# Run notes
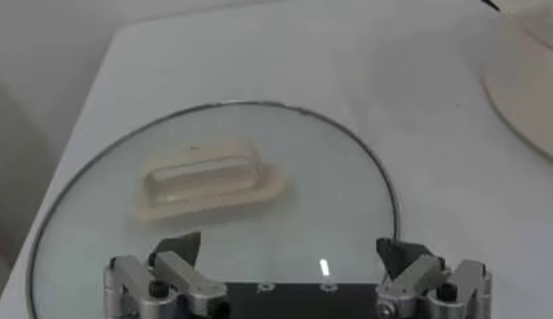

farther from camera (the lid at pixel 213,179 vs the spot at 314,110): the spot at 314,110
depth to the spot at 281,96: 43.6cm
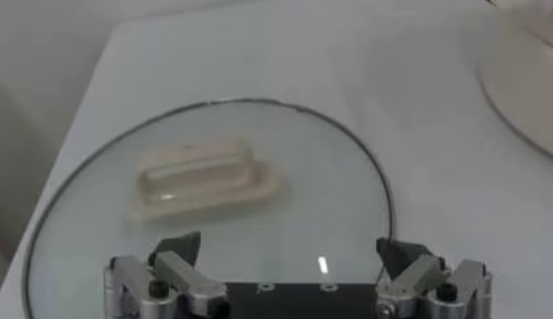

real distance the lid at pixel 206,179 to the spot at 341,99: 17.0cm
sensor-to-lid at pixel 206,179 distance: 30.7cm
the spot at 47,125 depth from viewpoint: 68.6cm
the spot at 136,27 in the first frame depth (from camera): 59.5cm
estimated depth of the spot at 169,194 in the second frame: 30.7cm
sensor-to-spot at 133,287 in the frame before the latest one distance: 16.2cm
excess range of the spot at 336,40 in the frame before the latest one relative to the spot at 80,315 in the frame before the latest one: 22.3cm
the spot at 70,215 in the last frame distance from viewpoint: 34.3cm
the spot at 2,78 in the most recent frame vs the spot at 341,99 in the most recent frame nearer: the spot at 341,99 in the most recent frame
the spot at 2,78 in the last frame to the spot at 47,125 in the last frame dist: 9.8cm
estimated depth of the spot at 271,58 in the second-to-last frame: 49.2cm
